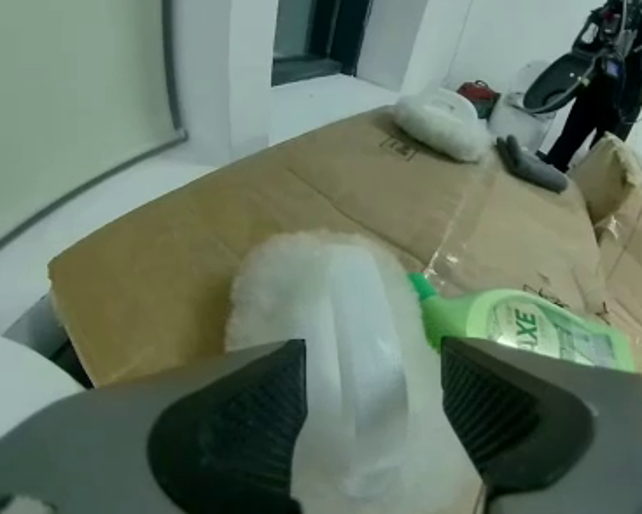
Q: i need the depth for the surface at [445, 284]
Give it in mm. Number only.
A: 229
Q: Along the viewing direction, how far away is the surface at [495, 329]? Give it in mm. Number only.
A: 163
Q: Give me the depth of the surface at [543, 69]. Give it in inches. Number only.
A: 47.5
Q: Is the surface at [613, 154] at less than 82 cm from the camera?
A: Yes.
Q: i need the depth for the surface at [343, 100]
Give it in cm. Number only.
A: 79.1
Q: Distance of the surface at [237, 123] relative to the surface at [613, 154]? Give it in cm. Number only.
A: 81.5
